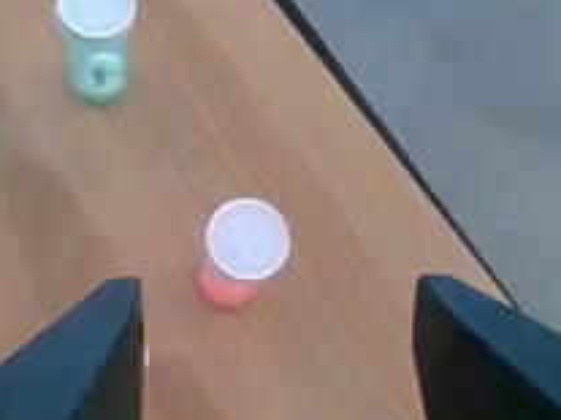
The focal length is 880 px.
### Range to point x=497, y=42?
153.8 centimetres.

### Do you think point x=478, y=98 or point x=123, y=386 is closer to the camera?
Point x=123, y=386.

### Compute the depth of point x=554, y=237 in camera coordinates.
145.0 centimetres.

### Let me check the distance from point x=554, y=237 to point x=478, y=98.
25.8 centimetres.

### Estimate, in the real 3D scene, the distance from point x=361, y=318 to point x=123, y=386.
25.7 centimetres.

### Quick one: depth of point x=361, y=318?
33.8 centimetres.

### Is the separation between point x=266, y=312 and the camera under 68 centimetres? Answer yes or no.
Yes.

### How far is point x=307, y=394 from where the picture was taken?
32.7 centimetres.

